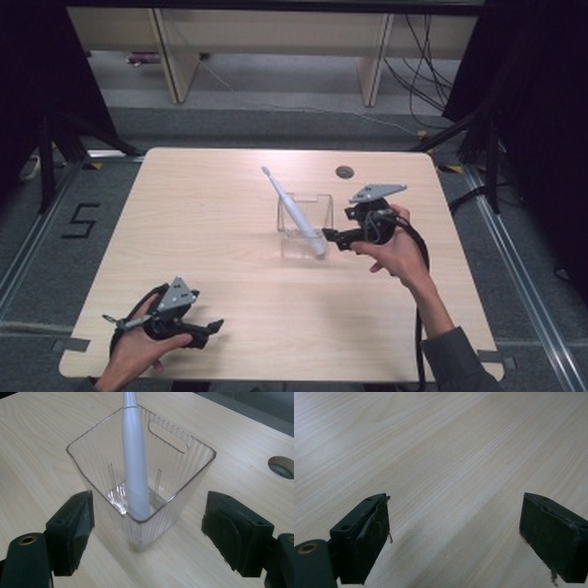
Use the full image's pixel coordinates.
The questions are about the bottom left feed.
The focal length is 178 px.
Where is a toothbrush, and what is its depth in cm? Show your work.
Location: (136, 461)
Edges: (123, 457), (145, 455)
Size in pixels = √((145 − 123)² + (457 − 455)²) = 22 px
Physical size ≈ 2.3 cm
Depth = focal length × physical size ÷ size in pixels = 178 × 2.3 ÷ 22 = 18.6 cm
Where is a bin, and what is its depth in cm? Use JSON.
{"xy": [82, 461], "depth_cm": 19.1}
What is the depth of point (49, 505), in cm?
25.7
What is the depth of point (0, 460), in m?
0.310
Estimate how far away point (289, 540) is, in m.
0.062
